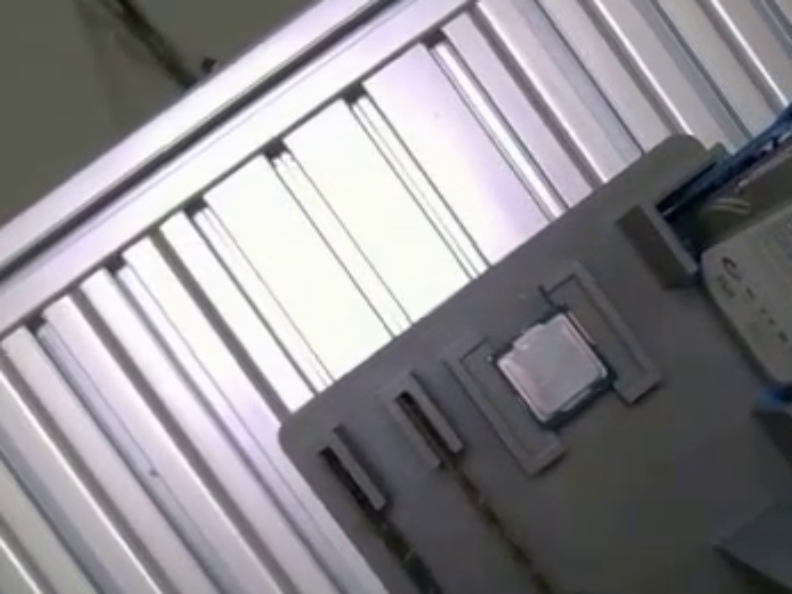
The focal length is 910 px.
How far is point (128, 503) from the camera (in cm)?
36.4
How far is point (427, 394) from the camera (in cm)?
35.2
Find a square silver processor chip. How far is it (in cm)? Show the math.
Position in the image: (551, 366)
Edge pixels: (527, 332), (577, 403)
Span in the image = √((577 - 527)² + (403 - 332)²) = 87 px
True span ≈ 3.3 cm
Distance = focal length × true span / span in the image = 910 × 3.3 / 87 = 34.5 cm
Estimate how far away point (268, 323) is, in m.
0.364
